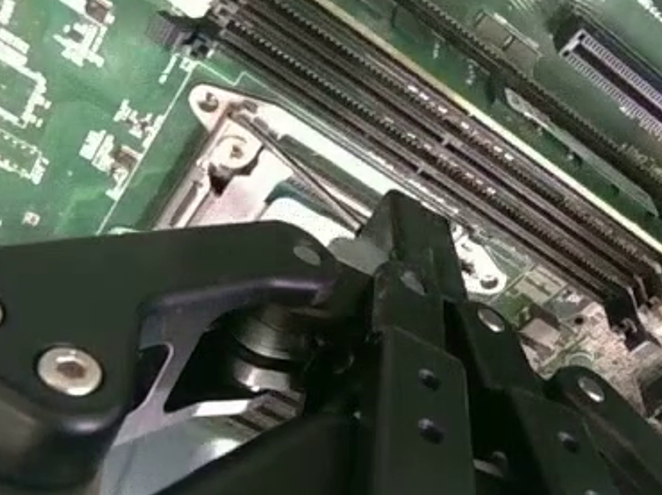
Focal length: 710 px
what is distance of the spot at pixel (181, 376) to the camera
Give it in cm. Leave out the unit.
11
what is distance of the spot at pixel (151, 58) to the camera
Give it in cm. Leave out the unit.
18
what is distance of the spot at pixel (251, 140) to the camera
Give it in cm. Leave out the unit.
18
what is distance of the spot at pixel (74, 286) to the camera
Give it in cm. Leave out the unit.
8
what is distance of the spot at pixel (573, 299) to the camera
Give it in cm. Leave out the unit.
21
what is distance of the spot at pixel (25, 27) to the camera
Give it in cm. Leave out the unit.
18
